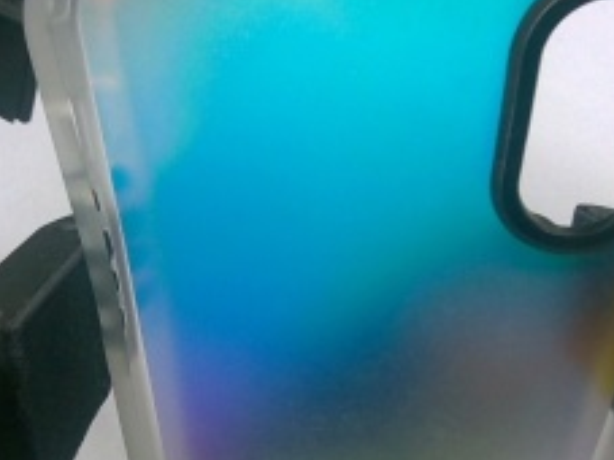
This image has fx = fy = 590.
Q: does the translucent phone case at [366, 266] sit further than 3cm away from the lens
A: yes
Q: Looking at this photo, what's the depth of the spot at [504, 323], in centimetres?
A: About 7.5cm.
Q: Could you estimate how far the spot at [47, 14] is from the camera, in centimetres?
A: It's 6.4cm away.
